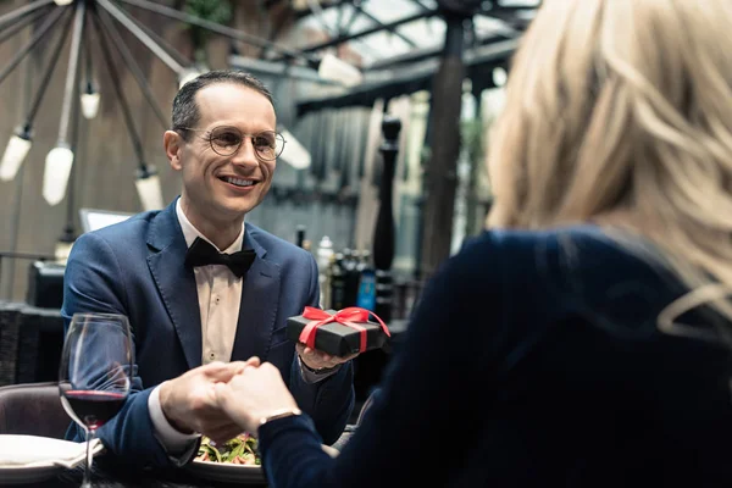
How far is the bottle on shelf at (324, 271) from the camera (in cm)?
386.9
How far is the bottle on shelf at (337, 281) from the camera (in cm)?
399.0
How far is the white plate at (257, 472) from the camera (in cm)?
121.2
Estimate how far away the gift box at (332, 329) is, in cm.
123.4
